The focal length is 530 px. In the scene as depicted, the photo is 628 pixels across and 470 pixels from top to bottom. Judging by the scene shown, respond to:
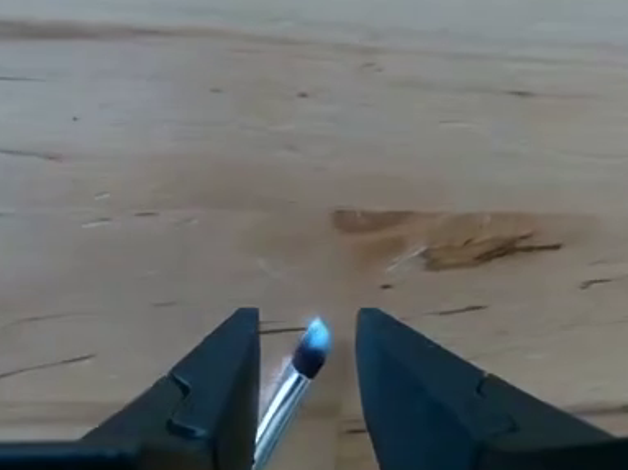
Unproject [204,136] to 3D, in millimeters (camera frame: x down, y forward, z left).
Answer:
(-19, 102, 21)

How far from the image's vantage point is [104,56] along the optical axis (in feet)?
0.314

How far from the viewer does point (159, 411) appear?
62mm

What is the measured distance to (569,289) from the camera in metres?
0.121

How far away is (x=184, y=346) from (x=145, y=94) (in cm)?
5.2

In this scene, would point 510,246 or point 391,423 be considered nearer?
point 391,423

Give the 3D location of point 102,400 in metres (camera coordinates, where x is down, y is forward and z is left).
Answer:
(0.036, 0.111, 0.046)

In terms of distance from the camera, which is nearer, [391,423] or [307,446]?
[391,423]

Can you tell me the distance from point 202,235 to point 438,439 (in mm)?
59

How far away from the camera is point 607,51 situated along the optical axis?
0.361 feet

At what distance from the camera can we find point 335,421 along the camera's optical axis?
12.0 cm

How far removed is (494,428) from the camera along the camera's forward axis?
63 millimetres

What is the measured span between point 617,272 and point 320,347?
6.6 cm

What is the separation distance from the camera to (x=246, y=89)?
10.1cm

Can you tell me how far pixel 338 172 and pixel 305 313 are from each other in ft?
0.099

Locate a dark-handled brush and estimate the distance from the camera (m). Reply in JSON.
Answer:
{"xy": [289, 384], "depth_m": 0.115}

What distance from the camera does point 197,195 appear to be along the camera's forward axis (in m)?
0.104
